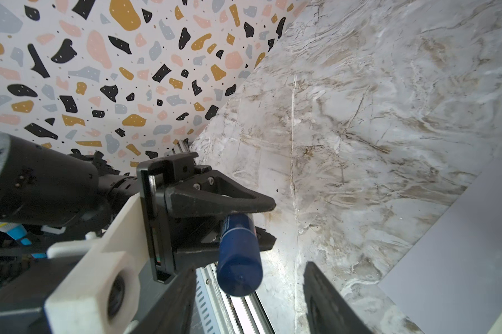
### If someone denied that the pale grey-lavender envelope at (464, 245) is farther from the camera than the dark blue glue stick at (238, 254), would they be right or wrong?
wrong

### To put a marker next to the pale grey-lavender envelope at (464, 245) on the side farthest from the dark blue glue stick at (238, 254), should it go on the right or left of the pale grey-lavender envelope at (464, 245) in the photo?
right

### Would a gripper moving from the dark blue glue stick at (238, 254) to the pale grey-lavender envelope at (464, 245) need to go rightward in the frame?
yes

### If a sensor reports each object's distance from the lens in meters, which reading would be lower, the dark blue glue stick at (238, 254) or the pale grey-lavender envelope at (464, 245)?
the dark blue glue stick

